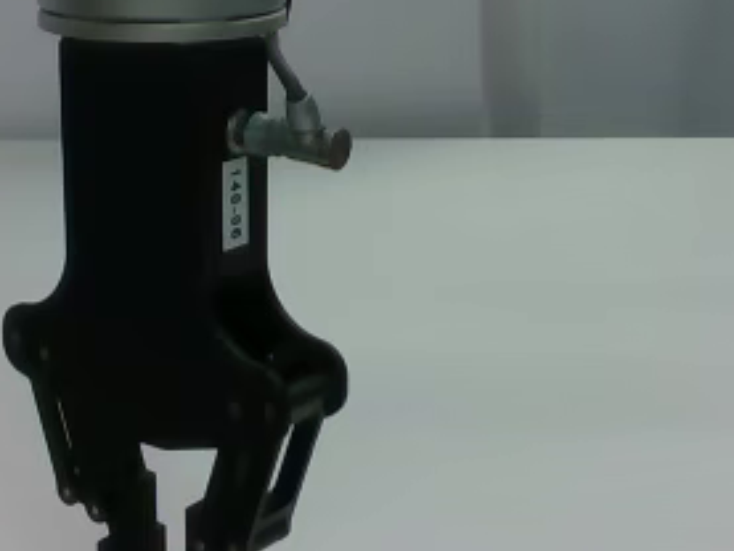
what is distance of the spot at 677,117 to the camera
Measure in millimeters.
821
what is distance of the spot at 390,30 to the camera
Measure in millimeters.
800
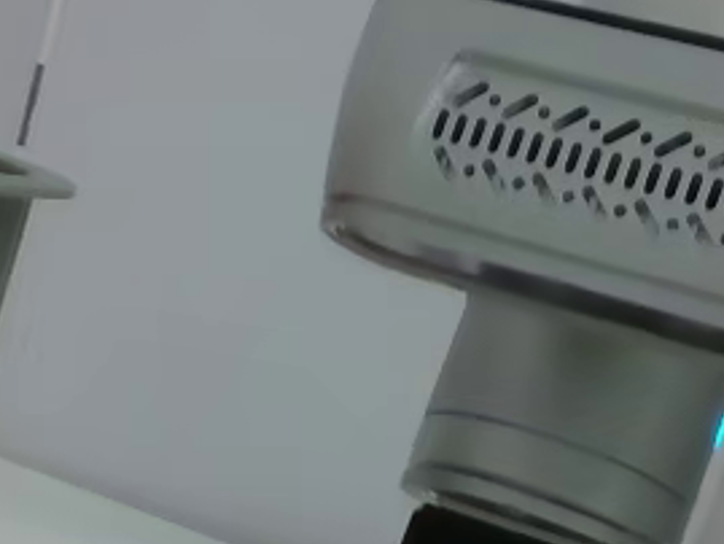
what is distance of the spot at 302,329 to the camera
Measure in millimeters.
835
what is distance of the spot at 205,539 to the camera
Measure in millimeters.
816
